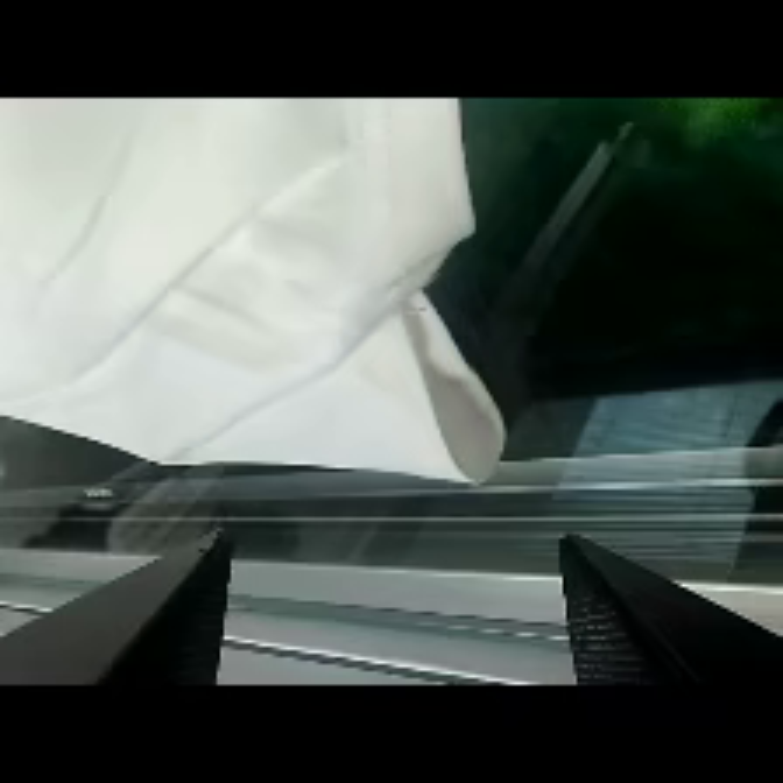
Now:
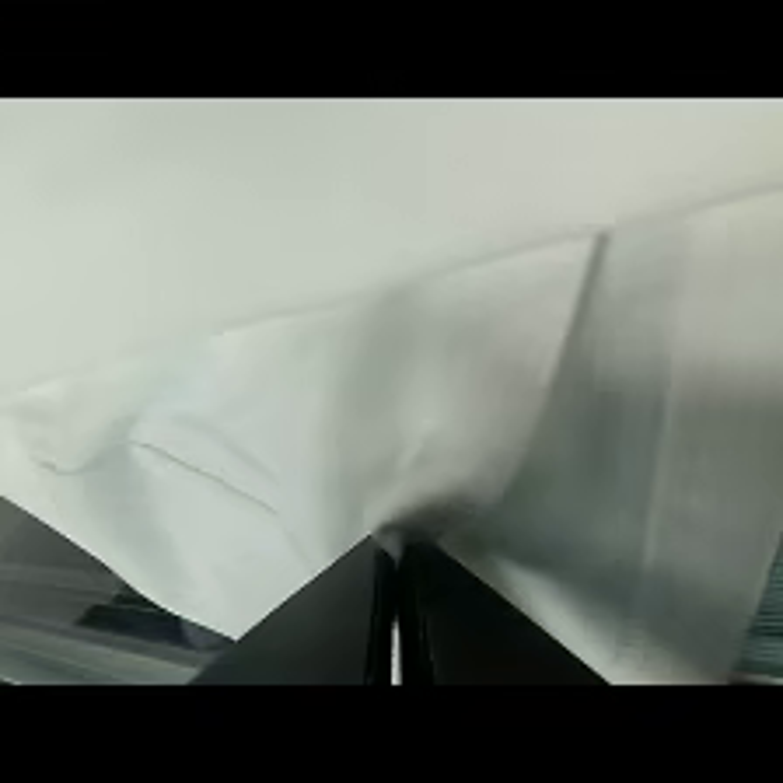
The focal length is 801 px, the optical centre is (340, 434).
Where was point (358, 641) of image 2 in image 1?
on the gripper
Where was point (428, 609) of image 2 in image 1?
on the gripper
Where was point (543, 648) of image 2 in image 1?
on the gripper
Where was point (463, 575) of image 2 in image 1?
on the gripper
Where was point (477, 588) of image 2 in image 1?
on the gripper
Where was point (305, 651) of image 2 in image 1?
on the gripper
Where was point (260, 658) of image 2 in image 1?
on the gripper
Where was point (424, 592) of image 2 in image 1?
on the gripper
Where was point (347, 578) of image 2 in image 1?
on the gripper
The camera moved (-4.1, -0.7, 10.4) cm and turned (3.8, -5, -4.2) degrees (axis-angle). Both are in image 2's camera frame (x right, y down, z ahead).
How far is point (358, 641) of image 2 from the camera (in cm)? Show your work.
In image 1: it moves with the camera, so can't triangulate
Depth ≈ 11.2 cm
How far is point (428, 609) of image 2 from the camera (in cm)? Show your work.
In image 1: it moves with the camera, so can't triangulate
Depth ≈ 12.6 cm
